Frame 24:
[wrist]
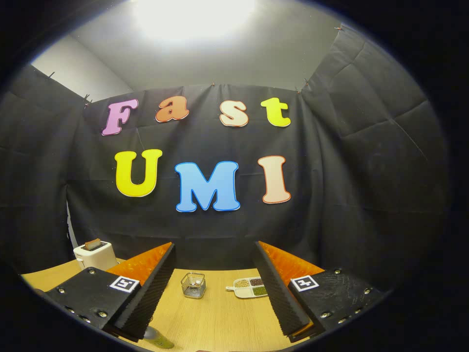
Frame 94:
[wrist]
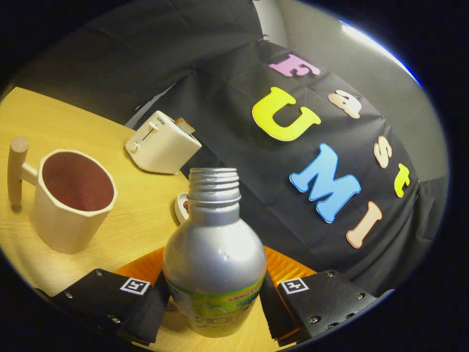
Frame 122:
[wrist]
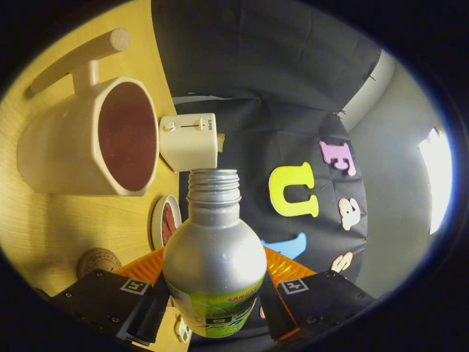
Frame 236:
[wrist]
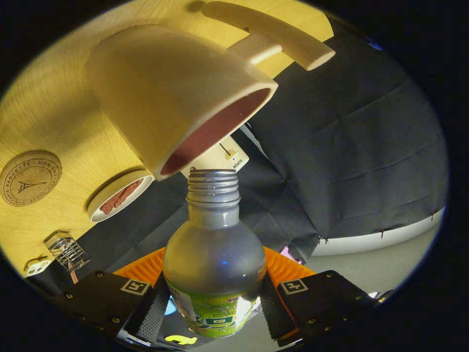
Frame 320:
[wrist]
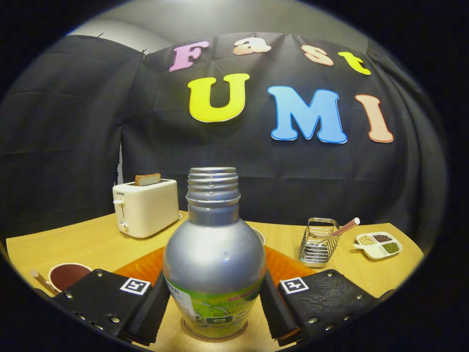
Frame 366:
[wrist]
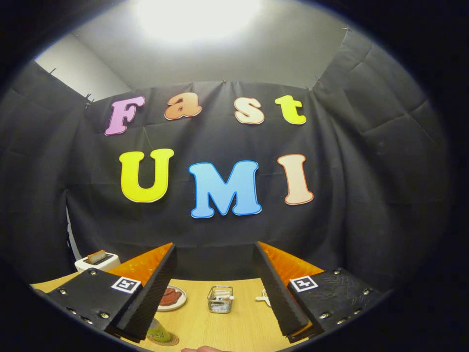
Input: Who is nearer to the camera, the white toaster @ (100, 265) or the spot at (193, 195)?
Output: The white toaster @ (100, 265)
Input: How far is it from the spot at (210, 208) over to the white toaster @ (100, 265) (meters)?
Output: 0.571 m
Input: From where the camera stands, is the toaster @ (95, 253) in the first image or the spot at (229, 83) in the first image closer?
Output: The toaster @ (95, 253) in the first image
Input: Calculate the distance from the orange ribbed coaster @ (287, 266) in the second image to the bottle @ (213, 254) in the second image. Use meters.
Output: 0.061 m
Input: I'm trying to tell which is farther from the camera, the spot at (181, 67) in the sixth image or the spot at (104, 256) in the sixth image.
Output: The spot at (181, 67) in the sixth image
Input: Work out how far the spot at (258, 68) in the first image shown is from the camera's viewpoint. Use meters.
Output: 1.782 m
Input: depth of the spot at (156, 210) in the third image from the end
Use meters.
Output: 0.597 m
